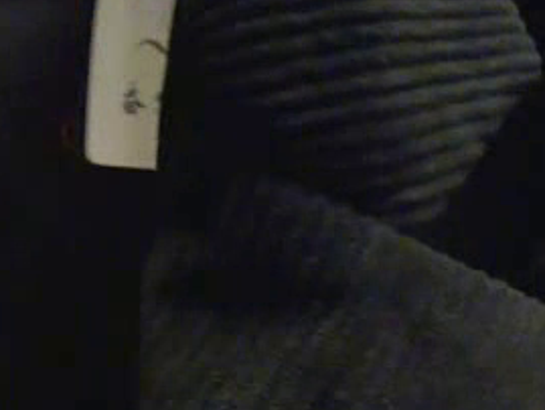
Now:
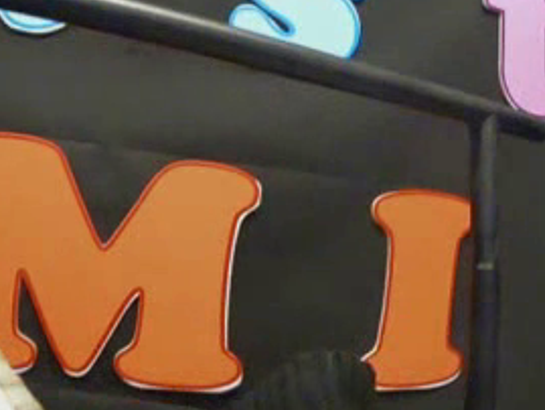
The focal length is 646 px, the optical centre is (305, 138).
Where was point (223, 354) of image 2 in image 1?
hidden
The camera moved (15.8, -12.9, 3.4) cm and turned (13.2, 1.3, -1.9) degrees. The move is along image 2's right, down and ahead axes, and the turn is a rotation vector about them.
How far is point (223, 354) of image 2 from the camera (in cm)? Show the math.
In image 1: hidden, so can't triangulate
Estimated depth: about 81.1 cm
